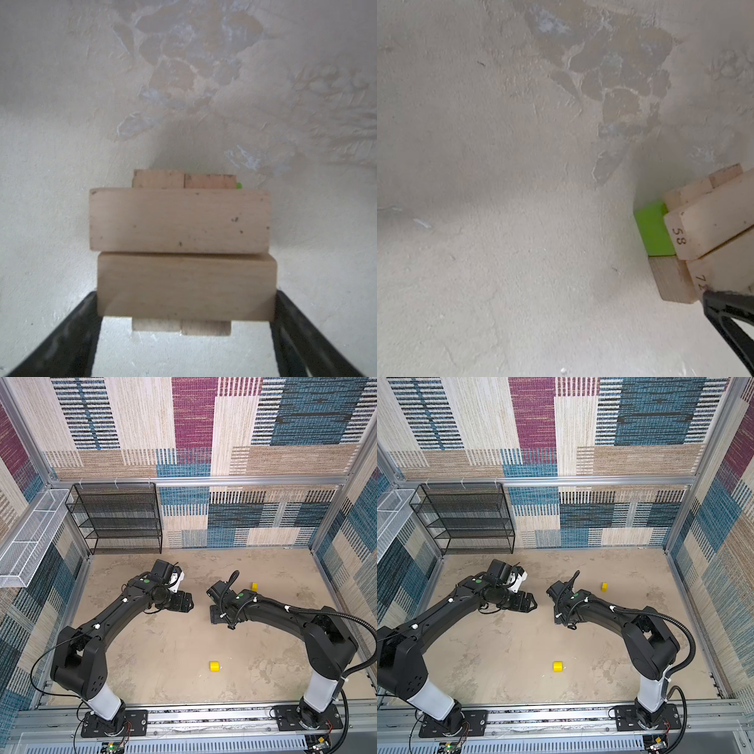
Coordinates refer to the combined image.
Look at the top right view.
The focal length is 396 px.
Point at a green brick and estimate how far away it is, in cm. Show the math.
Position in the image: (652, 229)
Opposite edges: (649, 204), (659, 257)
Size in pixels = sqrt((659 - 649)**2 + (257 - 204)**2) = 54 px
Real size ~ 3.2 cm
Depth = focal length * real size / size in pixels = 396 * 3.2 / 54 = 23.5 cm
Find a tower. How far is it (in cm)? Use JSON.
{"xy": [721, 229], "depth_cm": 21.0}
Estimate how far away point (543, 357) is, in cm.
23.2
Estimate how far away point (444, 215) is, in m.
0.217
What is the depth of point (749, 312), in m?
0.176
